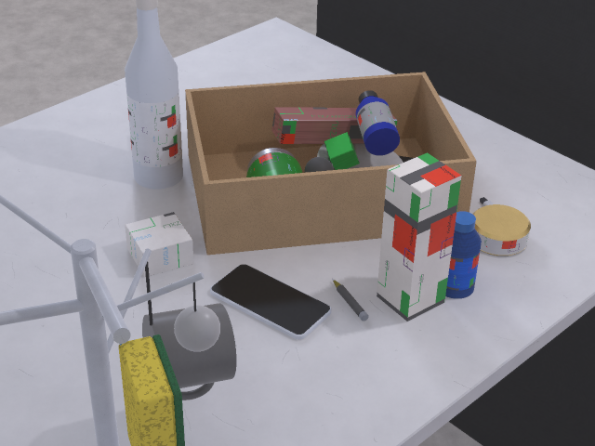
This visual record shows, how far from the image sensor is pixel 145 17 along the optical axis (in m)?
1.477

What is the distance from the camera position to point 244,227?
1.476m

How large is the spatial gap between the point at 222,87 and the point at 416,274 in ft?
1.564

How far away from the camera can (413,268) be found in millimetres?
1335

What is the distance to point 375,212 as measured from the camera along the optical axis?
1502 millimetres

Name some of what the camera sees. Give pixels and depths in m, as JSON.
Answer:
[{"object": "bottle", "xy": [463, 256], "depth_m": 1.385}]

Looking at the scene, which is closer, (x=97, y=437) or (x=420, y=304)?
(x=97, y=437)

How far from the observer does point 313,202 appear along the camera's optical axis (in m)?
1.472

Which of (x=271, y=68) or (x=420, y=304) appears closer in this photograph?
(x=420, y=304)

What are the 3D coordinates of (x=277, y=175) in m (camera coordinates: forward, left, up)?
(1.443, 0.027, 0.065)

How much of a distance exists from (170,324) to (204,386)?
0.374ft

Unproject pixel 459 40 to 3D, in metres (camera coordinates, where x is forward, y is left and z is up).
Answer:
(1.952, -0.297, 0.335)

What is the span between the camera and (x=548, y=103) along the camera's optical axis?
1862mm

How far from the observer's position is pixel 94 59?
3.831 meters

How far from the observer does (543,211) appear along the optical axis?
159.4cm

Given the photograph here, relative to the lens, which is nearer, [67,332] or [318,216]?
[67,332]

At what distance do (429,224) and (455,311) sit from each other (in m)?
0.157

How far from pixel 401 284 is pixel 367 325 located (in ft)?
0.227
